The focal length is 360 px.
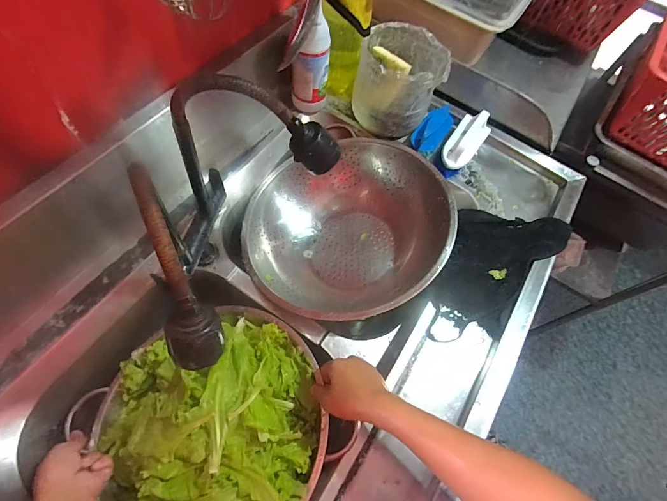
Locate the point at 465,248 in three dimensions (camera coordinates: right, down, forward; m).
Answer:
(0.232, -0.004, 0.628)

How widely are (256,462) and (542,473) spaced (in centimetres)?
31.7

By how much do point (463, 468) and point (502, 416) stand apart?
1150 millimetres

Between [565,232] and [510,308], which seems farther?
[565,232]

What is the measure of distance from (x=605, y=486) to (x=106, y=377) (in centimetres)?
159.3

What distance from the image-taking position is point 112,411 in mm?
527

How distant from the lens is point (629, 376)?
4.723ft

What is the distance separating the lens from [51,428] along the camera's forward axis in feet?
1.625

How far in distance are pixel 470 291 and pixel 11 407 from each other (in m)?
0.665

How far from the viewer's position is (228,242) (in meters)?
0.646

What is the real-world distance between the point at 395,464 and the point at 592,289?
3.230ft

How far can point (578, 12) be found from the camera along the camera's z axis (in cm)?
83.6

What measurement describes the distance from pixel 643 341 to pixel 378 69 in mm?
1734

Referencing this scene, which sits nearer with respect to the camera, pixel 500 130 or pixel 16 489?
pixel 16 489

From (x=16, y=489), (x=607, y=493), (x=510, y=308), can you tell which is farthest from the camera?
(x=607, y=493)

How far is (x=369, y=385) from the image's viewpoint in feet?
1.424

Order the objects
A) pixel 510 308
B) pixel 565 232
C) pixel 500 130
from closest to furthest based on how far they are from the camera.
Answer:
1. pixel 510 308
2. pixel 565 232
3. pixel 500 130

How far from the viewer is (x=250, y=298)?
566 millimetres

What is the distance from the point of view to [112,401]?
1.740 feet

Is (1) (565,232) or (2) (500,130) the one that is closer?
(1) (565,232)

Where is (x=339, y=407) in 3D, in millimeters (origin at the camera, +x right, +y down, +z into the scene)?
(7, 189, 429)

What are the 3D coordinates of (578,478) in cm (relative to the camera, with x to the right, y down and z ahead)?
(85.1, 79.3, 124.0)

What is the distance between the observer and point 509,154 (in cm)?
74.2
